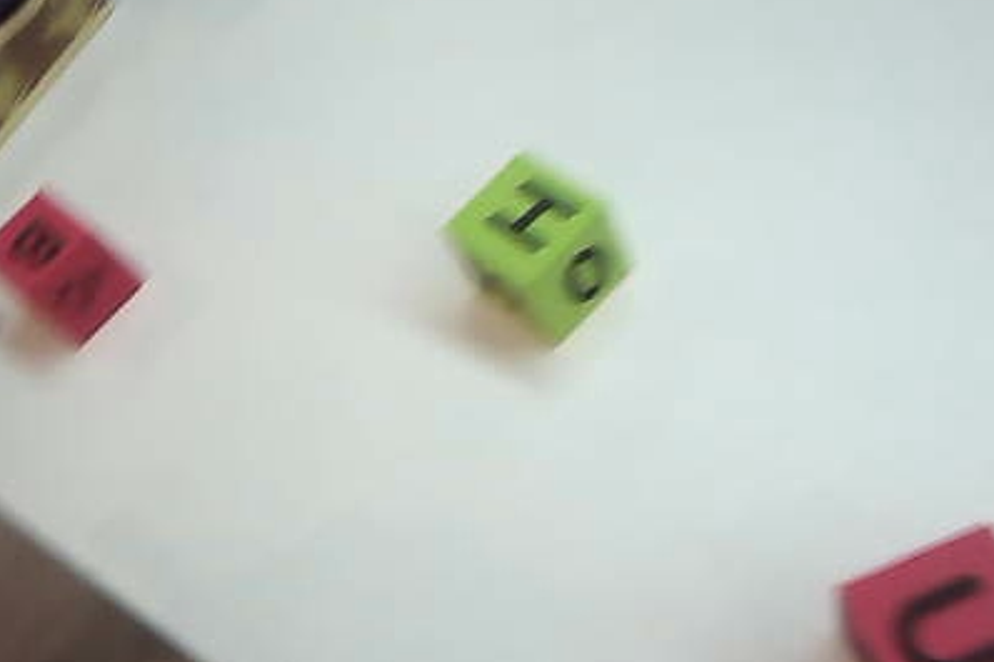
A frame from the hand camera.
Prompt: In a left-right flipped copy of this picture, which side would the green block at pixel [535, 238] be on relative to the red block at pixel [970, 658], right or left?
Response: right

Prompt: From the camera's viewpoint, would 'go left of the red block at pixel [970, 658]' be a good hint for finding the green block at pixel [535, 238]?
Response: yes

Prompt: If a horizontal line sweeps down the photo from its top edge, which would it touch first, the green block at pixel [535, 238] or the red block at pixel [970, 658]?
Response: the green block

